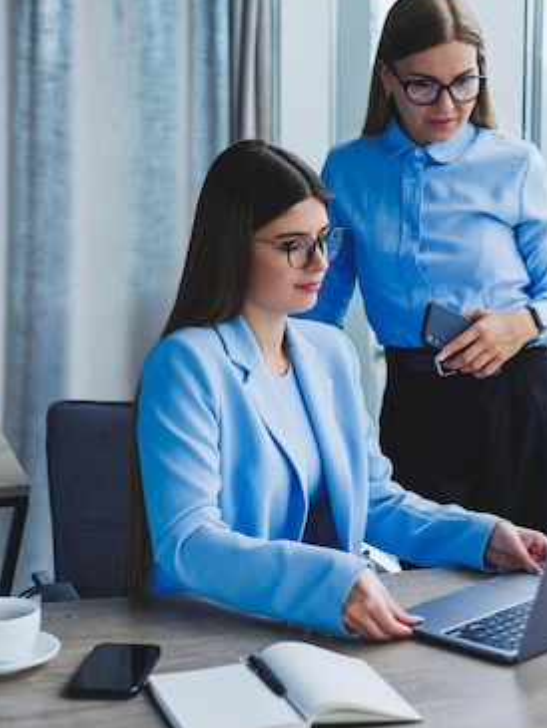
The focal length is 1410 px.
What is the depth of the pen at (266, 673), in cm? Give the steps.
Opposite edges: (248, 655), (285, 694)
True size across the line of sight ≈ 5.9 cm
Size in pixels = √((285 − 248)² + (694 − 655)²) = 54 px
Distance = focal length × true size / size in pixels = 1410 × 5.9 / 54 = 154.1 cm
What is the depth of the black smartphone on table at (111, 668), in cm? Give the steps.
Opposite edges: (63, 694), (160, 648)
True size across the line of sight ≈ 11.9 cm
Size in pixels = √((160 − 63)² + (694 − 648)²) = 107 px
Distance = focal length × true size / size in pixels = 1410 × 11.9 / 107 = 156.8 cm
